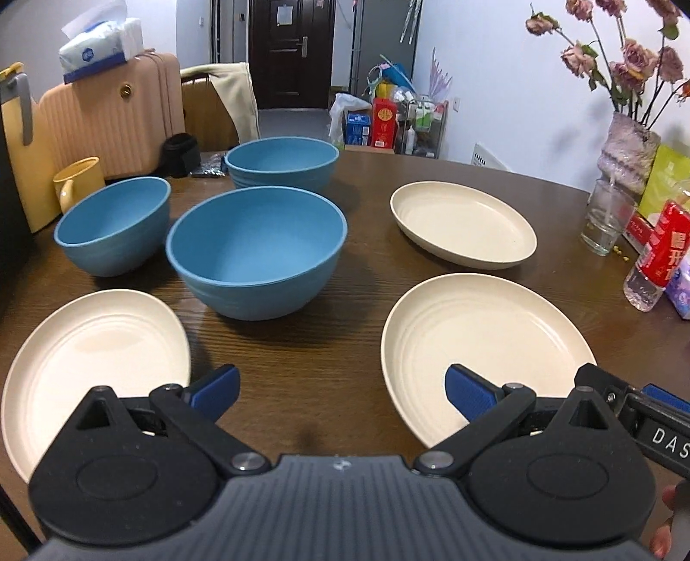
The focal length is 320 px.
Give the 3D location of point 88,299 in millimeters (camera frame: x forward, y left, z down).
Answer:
(234, 243, 12)

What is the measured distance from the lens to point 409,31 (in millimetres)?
2191

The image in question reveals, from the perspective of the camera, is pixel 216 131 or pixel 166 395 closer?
pixel 166 395

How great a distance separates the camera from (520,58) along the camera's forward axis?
0.90 m

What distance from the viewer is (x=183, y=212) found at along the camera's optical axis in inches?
16.16

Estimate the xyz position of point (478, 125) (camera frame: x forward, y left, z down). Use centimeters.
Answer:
(136.6, -66.6, -80.7)

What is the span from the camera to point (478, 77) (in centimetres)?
128.8

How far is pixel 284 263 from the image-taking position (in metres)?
0.31

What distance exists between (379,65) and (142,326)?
2.78 metres

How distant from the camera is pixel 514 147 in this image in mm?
1070

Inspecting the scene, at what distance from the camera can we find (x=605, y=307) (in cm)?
31.5

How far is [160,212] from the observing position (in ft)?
0.92

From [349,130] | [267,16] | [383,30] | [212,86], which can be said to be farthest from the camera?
[267,16]

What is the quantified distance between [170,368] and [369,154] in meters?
0.54

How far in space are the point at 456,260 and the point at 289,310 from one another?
18.9 centimetres

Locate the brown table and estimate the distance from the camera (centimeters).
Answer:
(367, 224), 40.3 centimeters

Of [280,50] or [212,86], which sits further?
[280,50]

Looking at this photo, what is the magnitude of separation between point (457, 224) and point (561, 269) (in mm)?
162
